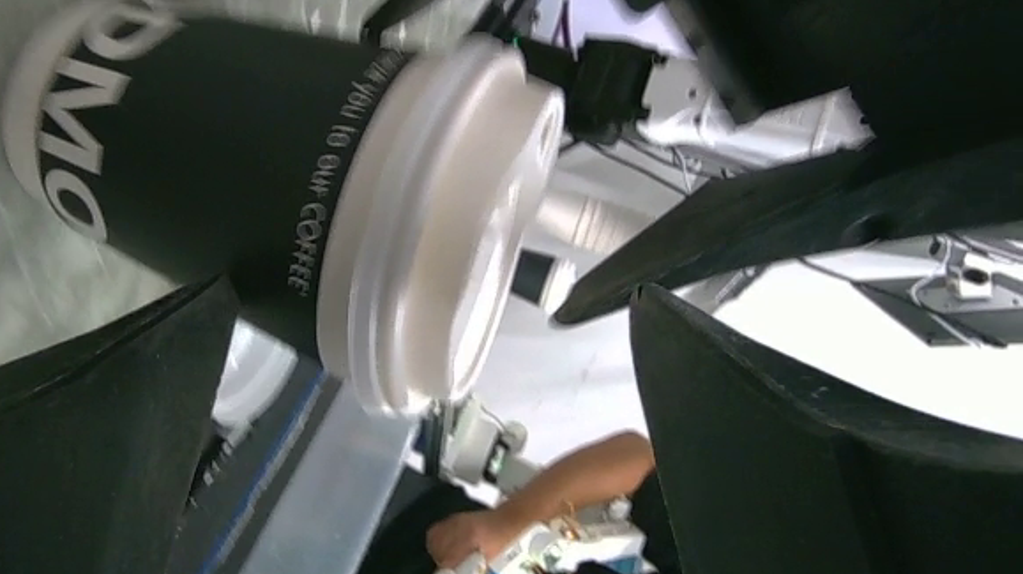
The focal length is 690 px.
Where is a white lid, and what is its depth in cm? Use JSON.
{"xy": [451, 168], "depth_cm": 12.7}
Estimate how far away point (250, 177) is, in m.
0.138
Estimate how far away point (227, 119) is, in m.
0.142
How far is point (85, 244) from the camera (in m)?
0.206
